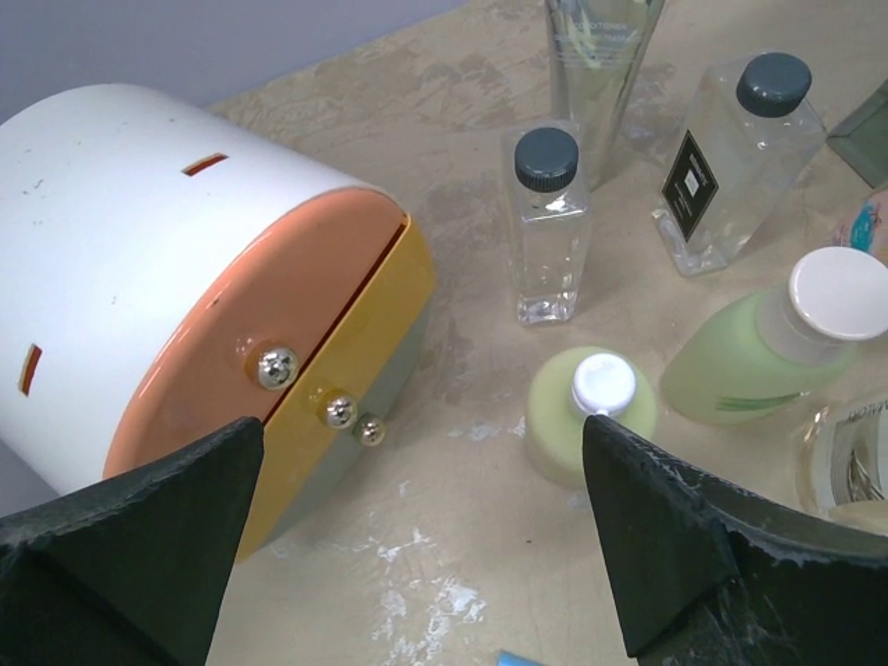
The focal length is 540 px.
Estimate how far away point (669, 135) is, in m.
0.502
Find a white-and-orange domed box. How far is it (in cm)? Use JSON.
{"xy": [201, 278], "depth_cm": 21.3}
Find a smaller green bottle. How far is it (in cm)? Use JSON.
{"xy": [779, 343], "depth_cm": 27.9}
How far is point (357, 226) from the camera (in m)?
0.264
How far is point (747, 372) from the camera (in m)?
0.305
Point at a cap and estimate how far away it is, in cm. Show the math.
Pixel: (774, 82)
Opposite edges: (753, 114), (792, 55)
Apparent span = sqrt((792 - 753)**2 + (114 - 55)**2) = 71 px
Real span ~ 3.7 cm
Depth = focal length * real span / apparent span = 540 * 3.7 / 71 = 28.1 cm
